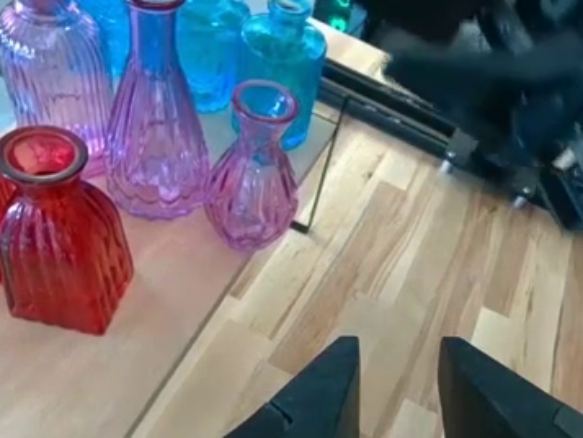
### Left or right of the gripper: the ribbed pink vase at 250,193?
Left.

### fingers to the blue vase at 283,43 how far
Approximately 0.317 metres.

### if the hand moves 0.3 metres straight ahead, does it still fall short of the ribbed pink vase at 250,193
No.

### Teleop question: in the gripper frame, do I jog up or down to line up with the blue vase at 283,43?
Up.

